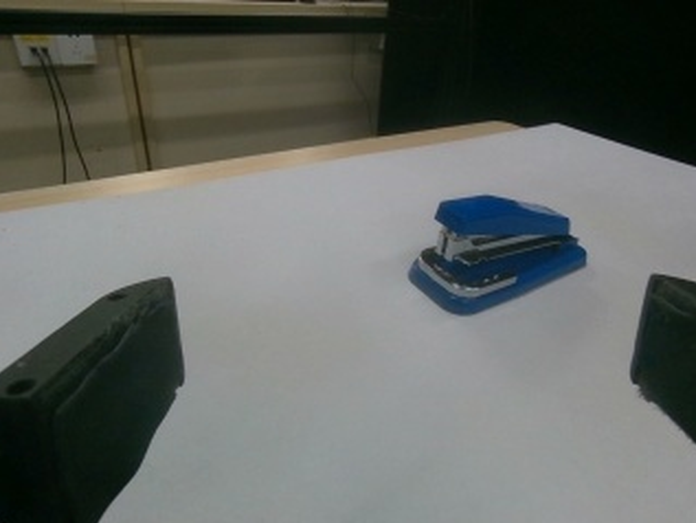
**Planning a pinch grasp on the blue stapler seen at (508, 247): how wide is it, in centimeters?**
Around 6.9 centimeters

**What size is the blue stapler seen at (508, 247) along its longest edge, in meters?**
Around 0.113 meters

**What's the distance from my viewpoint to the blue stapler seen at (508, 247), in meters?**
Around 0.314 meters

